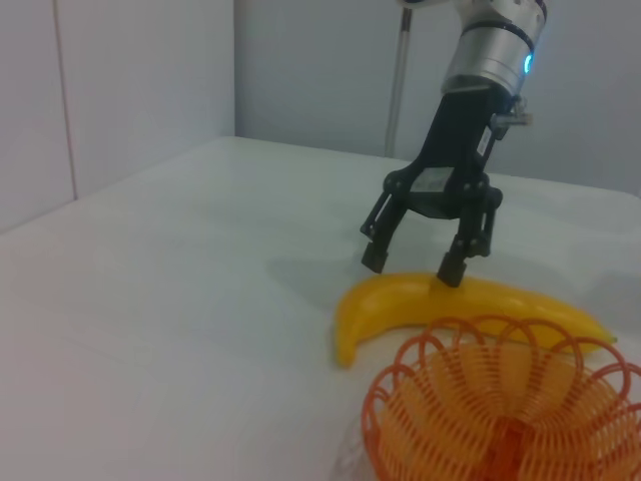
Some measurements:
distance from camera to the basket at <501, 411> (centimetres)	32.6
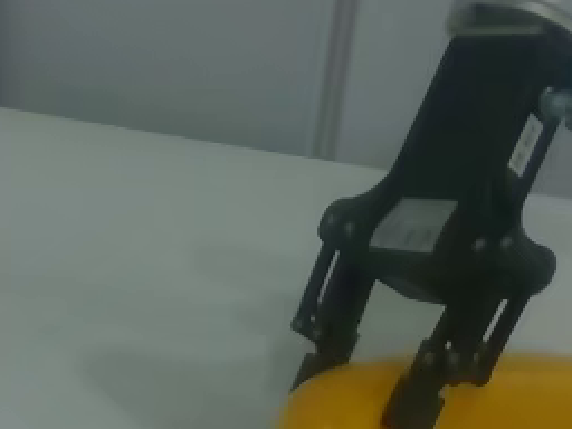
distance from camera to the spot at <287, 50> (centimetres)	87.3
